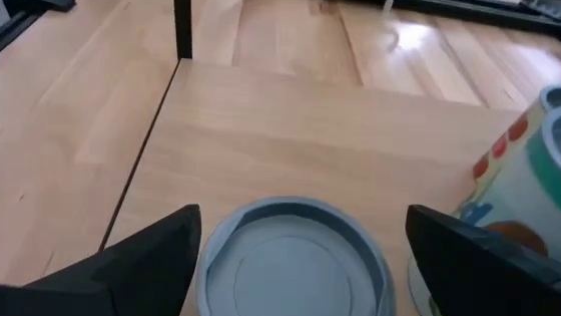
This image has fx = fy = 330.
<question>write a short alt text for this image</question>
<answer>a round grey-blue object on a wooden surface between two black gripper fingers, with patterned cylinders to the right.</answer>
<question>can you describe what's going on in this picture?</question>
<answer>two black gripper fingers reach in over a light wooden surface, with a round grey-blue object between them. on the right there are colorful patterned cylinders, partly cut off by the edge of the photo. more wooden surface and some dark bars show in the background.</answer>
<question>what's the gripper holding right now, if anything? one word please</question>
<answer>nothing</answer>
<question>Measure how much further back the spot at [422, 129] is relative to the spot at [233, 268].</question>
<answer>12.3 cm</answer>
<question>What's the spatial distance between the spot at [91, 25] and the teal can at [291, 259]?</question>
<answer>32.9 cm</answer>
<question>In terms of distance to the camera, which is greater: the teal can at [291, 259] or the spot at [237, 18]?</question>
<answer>the spot at [237, 18]</answer>
